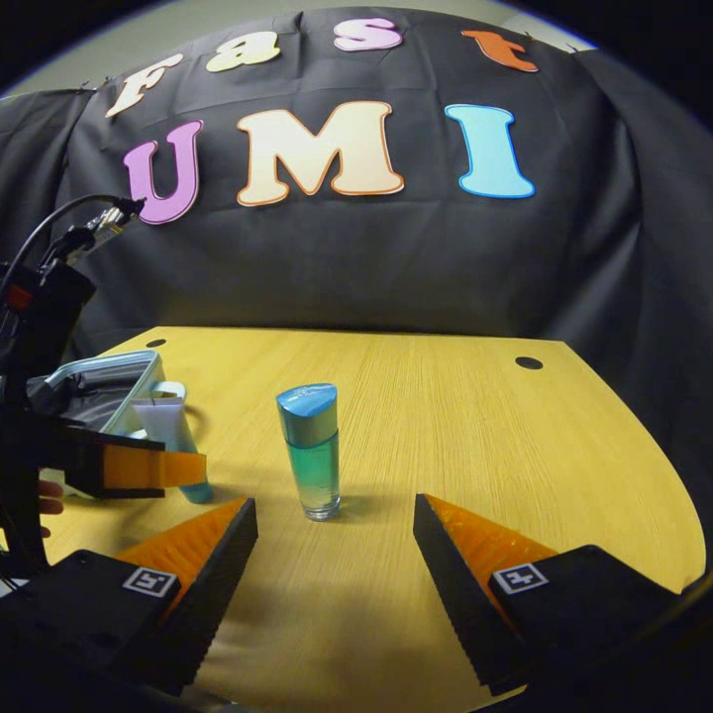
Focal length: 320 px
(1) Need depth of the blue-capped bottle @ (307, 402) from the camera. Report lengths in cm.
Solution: Roughly 22 cm from the viewpoint.
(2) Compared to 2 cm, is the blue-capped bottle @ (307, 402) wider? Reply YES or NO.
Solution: YES
